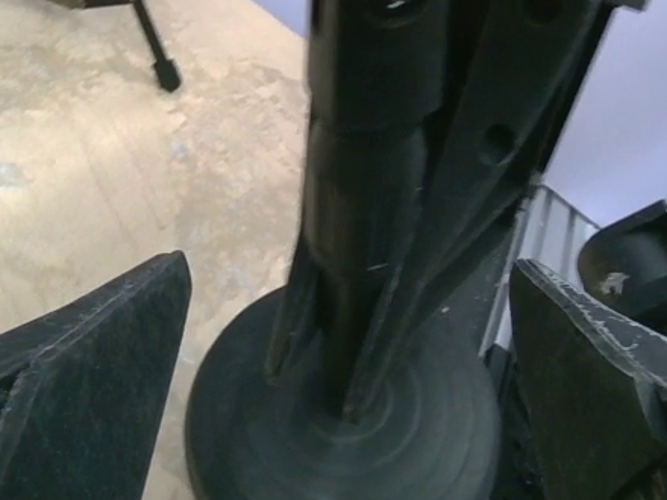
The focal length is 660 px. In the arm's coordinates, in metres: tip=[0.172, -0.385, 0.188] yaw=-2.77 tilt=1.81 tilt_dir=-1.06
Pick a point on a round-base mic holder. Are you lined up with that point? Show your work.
Round-base mic holder: at (288, 465)
Where the gripper would land if it went straight down: (347, 269)
Gap right in the picture ≈ 0.024 m (measured parallel to the ground, though from here the point appears left of the landing spot)
Gap up in the picture ≈ 0.007 m (measured parallel to the ground, though from here the point appears below the landing spot)
Picture right, in the arm's axes = (cos(yaw), sin(yaw)) = (cos(-2.77), sin(-2.77)) = (-0.932, -0.363)
Picture up, in the arm's axes = (-sin(yaw), cos(yaw)) = (0.363, -0.932)
Move = gap right · picture right + gap up · picture up = 0.024 · (-0.932, -0.363) + 0.007 · (0.363, -0.932) = (-0.020, -0.015) m
Target = tip + move = (0.172, -0.385) + (-0.020, -0.015) = (0.152, -0.400) m
Length of the move = √((-0.020)² + (-0.015)²) = 0.025 m
Lined up (within 0.02 m)? 0.025 ≥ 0.02, so no
